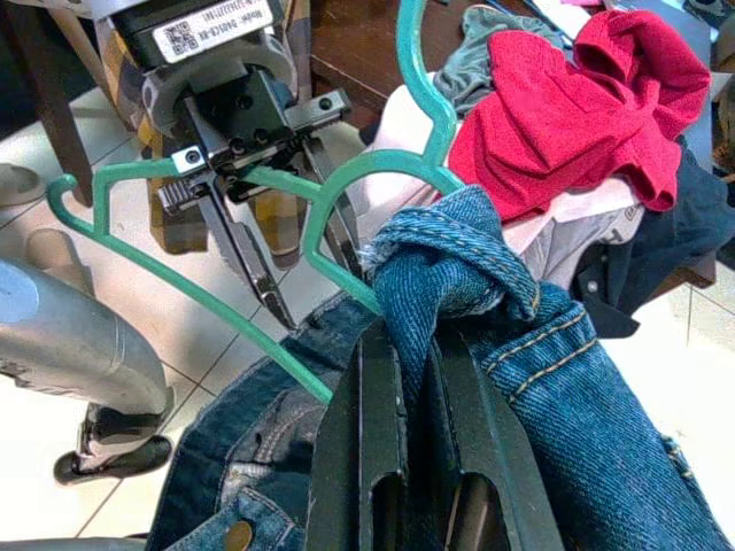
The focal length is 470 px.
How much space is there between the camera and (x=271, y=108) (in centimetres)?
17.0

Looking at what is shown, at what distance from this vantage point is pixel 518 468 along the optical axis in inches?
2.65

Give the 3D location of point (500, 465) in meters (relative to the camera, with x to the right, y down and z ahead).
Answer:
(0.019, 0.028, 0.066)

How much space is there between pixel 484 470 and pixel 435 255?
0.137 feet

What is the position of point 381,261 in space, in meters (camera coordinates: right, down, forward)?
(0.003, -0.002, 0.096)

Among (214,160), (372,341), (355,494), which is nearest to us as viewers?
(355,494)

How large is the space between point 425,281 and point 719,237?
0.48 metres

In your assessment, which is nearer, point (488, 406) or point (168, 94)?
point (488, 406)

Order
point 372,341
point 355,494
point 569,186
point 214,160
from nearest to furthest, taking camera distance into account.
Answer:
point 355,494 < point 372,341 < point 214,160 < point 569,186

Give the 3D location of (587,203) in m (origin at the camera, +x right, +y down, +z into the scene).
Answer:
(0.190, -0.056, 0.399)

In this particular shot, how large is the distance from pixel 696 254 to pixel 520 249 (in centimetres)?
18.0

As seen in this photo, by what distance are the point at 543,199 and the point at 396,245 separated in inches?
12.94

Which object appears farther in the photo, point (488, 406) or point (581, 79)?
point (581, 79)

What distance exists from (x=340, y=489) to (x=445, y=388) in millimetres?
23

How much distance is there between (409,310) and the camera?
0.282 ft

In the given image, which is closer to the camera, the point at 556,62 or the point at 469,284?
the point at 469,284

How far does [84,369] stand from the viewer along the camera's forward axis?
1.301 feet

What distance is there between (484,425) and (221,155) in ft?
0.44

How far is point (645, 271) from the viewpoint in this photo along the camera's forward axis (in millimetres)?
438

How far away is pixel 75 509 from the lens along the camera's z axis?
74.9 cm

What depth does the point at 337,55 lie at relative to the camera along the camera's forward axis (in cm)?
56.5

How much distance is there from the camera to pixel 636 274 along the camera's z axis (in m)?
0.44

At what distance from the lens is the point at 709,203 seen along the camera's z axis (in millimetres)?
446
